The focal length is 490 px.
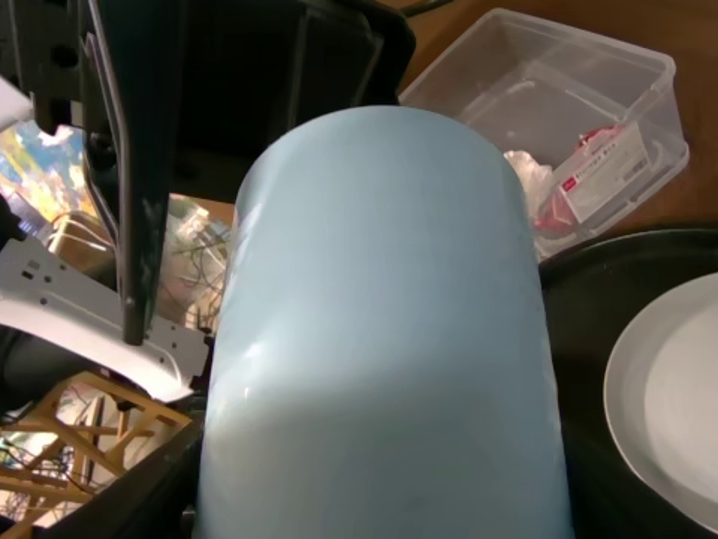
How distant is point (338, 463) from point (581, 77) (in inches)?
24.13

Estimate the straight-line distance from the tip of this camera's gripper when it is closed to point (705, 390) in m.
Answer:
0.350

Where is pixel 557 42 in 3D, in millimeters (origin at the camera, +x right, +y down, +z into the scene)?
(224, -256, 539)

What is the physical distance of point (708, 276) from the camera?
36.1 cm

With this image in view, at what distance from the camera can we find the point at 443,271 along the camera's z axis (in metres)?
0.077

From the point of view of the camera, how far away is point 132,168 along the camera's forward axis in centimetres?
9.3

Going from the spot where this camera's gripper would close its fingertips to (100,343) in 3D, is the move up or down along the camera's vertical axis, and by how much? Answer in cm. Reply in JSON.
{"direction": "down", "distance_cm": 2.9}

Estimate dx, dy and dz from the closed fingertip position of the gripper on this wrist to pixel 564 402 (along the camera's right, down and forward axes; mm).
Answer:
(170, 76, 306)

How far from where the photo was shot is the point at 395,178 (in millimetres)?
85

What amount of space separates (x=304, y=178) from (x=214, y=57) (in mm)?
57

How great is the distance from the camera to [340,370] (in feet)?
0.229

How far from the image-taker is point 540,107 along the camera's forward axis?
620 mm

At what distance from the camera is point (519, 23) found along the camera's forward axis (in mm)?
584

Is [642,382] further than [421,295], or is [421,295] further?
[642,382]

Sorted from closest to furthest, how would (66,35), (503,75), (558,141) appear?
(66,35), (558,141), (503,75)

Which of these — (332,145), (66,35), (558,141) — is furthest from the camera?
(558,141)

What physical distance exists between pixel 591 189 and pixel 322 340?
419mm

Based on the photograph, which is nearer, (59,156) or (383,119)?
(383,119)

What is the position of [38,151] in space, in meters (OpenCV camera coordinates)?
(-1.603, -0.588, 2.443)

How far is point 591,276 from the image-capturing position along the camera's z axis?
445mm

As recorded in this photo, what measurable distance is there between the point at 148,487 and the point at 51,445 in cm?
242.5

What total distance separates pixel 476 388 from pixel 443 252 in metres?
0.022

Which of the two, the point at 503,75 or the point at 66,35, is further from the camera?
the point at 503,75

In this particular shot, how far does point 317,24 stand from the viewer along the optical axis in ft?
0.390

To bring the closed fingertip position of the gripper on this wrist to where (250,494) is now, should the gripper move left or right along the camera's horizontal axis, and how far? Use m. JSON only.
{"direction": "left", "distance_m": 0.017}

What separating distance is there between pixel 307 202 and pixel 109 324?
391 mm

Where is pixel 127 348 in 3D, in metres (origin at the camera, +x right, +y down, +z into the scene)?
(-0.201, 0.069, 0.427)
